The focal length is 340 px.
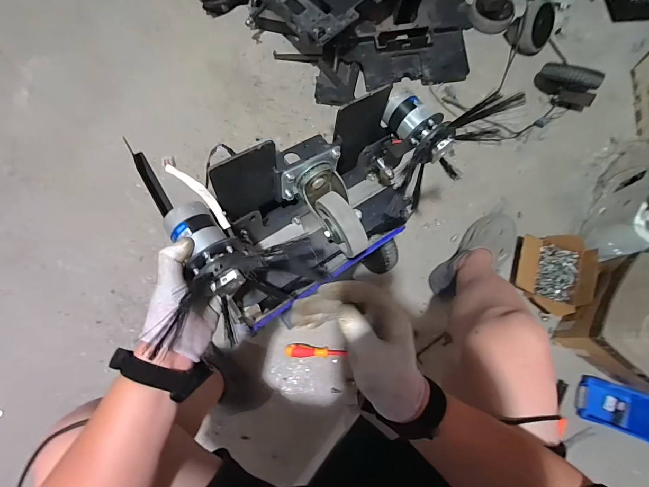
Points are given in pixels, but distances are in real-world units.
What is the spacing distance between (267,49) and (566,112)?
975mm

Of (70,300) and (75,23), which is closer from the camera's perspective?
(70,300)

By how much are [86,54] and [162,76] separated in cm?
27.2

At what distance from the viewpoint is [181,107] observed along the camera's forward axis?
43.29 inches

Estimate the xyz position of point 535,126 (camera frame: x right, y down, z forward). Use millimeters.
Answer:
(657, -364, 1091)

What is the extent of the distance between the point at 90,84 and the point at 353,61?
33.61 inches

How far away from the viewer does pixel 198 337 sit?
0.375m

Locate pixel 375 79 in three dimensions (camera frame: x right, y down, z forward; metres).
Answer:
(0.160, -0.524, 1.108)

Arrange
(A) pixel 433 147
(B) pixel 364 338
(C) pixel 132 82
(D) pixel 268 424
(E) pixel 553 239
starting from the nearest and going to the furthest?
(B) pixel 364 338 → (A) pixel 433 147 → (D) pixel 268 424 → (E) pixel 553 239 → (C) pixel 132 82

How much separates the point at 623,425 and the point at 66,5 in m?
2.148

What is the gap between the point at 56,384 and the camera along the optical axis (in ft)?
2.834

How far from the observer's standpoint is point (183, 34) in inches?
45.88

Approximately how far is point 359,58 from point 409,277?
715mm

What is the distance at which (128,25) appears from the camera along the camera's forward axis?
1.177 m

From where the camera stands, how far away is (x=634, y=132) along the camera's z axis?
105.8 cm

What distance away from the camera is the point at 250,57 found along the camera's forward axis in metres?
1.161

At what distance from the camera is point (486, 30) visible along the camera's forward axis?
118.4cm

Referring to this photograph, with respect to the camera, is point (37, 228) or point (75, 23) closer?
point (37, 228)

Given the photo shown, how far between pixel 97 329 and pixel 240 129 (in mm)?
709

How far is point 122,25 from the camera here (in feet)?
3.863

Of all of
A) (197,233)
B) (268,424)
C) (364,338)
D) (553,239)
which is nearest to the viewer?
(364,338)

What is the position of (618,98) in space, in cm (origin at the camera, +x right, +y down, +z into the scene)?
(93.0, -45.8, 112.1)

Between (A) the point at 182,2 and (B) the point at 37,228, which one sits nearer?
(B) the point at 37,228
